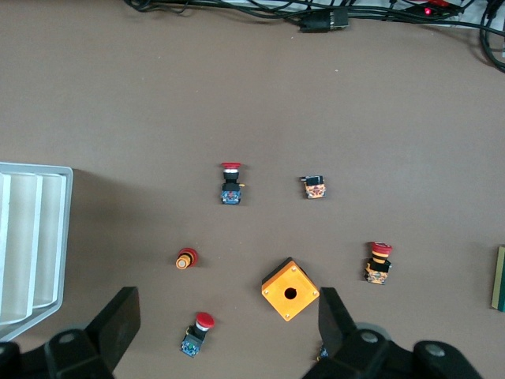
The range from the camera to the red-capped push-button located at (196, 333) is 59.0 cm.
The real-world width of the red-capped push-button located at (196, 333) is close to 3.9 cm.
